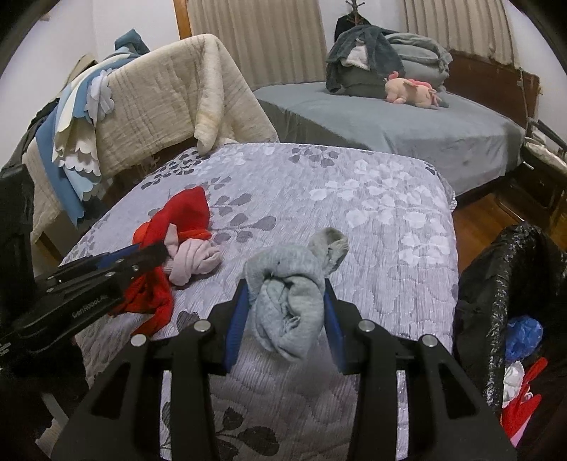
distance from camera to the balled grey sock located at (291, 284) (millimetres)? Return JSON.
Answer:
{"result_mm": 104}
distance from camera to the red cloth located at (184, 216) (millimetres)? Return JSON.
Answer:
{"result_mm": 196}
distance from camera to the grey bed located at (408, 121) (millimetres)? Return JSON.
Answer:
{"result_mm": 606}
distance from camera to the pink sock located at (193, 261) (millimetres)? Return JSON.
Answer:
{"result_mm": 175}
